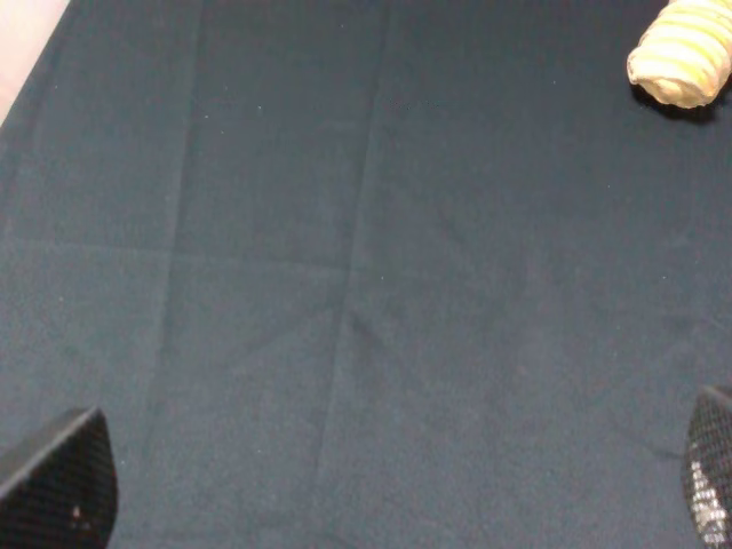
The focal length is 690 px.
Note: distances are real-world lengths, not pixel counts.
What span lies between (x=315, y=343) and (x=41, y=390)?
0.137 meters

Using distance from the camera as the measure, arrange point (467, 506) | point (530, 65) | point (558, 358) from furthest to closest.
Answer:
point (530, 65)
point (558, 358)
point (467, 506)

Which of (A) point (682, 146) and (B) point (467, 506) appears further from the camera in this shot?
(A) point (682, 146)

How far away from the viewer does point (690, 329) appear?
39.1 cm

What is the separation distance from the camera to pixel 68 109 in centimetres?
44.7

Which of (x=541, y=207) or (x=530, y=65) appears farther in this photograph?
(x=530, y=65)

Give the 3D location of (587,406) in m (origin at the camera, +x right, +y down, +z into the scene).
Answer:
(0.115, 0.070, 0.364)

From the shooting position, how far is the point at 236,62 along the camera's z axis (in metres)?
0.480

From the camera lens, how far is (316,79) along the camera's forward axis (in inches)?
18.74

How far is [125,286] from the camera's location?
383 millimetres

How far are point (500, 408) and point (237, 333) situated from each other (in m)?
0.144

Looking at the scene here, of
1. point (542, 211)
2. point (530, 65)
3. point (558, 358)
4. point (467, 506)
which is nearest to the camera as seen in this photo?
point (467, 506)

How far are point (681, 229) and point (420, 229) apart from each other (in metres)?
0.160

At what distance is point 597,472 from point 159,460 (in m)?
0.213

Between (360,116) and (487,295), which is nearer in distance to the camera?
(487,295)

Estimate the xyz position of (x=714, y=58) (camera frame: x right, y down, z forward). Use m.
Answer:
(0.229, -0.139, 0.462)

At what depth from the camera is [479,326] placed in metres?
0.384

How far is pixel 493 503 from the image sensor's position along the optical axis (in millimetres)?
335

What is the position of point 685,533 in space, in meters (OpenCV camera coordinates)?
(0.152, 0.125, 0.333)

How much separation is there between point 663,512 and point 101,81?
41.7 cm

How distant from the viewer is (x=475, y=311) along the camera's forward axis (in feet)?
1.274

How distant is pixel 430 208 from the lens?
424 mm

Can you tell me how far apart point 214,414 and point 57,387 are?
80mm
